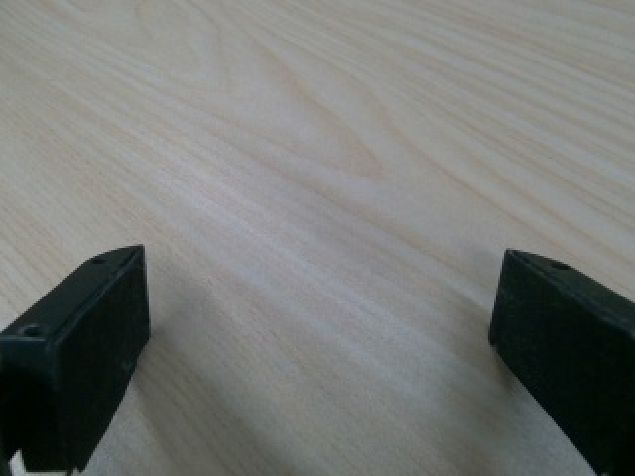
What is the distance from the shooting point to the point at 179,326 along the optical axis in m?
0.101

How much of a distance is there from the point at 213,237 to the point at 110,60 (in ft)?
0.267

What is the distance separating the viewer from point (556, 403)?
3.06 inches

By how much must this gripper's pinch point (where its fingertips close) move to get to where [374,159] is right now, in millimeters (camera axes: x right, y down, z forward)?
(18, -30, 17)

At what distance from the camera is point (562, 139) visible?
0.139m

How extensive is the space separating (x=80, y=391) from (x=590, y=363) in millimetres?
77

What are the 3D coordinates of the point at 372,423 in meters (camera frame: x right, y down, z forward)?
(0.012, 0.040, 0.095)

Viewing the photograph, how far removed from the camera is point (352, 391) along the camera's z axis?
98mm

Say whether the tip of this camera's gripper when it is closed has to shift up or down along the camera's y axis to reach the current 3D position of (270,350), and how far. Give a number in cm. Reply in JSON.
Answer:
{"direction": "down", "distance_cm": 2.0}

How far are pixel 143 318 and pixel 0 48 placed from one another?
4.91 inches

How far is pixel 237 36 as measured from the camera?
0.153 meters

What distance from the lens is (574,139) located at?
0.139m

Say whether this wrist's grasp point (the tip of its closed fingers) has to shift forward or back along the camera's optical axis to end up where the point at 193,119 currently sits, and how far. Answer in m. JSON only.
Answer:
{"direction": "forward", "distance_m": 0.020}

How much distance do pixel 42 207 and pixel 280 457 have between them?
9.2cm

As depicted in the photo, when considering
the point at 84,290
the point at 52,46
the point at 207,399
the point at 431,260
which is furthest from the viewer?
the point at 52,46

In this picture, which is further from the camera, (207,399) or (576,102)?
(576,102)

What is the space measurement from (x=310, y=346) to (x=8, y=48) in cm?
14.9

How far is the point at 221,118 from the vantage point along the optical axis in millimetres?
134

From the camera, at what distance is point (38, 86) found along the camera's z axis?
0.444 feet

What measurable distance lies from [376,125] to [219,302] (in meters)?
0.073

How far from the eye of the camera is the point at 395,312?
10.8 cm

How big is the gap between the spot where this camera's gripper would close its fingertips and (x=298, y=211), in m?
0.016

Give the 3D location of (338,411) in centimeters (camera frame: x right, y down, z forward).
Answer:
(0.4, 3.8, 9.5)

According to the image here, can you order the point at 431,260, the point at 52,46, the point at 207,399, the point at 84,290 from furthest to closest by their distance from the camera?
the point at 52,46 → the point at 431,260 → the point at 207,399 → the point at 84,290

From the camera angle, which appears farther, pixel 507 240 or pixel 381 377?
pixel 507 240

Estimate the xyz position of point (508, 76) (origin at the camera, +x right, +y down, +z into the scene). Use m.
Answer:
(0.064, -0.054, 0.151)

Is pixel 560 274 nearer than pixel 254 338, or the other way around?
pixel 560 274
